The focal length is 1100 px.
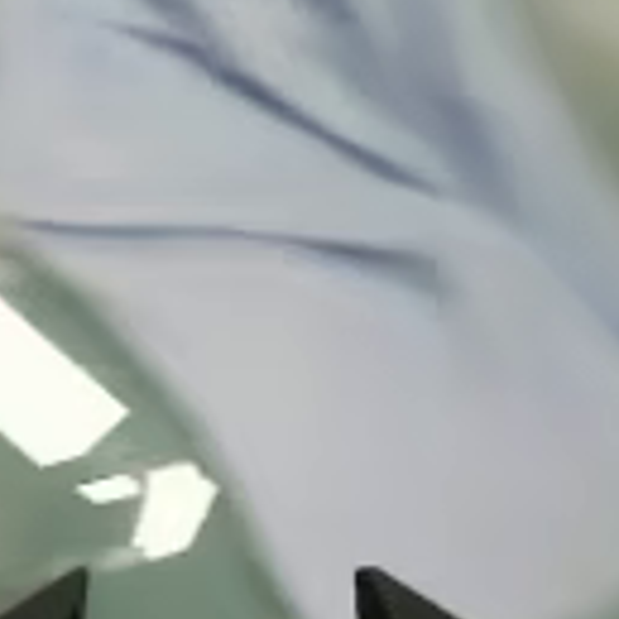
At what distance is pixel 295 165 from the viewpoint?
15.65 inches

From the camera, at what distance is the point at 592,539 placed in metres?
0.36

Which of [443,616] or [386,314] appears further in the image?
[386,314]

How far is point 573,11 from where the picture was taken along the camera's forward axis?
1.111 feet

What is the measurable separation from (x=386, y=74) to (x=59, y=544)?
0.847ft

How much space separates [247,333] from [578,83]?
0.15 metres

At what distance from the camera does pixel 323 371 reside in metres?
0.40

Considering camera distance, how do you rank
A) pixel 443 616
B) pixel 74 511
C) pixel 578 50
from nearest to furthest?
1. pixel 443 616
2. pixel 578 50
3. pixel 74 511

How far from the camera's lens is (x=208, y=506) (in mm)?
441

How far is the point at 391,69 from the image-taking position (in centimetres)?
37.4

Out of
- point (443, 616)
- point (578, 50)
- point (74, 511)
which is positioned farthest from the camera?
point (74, 511)

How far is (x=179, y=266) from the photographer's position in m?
0.43

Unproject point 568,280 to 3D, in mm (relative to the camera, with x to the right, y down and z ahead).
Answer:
(80, -9, 353)

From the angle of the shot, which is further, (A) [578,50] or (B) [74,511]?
(B) [74,511]

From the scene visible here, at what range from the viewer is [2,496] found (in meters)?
0.50

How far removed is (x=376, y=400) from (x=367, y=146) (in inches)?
3.49

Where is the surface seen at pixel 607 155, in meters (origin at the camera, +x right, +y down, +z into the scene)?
(0.088, -0.045, 0.342)

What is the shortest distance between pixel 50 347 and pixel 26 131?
93mm

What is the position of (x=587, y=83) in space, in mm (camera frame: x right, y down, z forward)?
(82, -66, 340)

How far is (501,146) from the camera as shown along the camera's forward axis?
1.174ft

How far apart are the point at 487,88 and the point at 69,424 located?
23.2 cm

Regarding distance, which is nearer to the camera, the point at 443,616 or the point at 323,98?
the point at 443,616

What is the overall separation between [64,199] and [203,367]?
95 mm
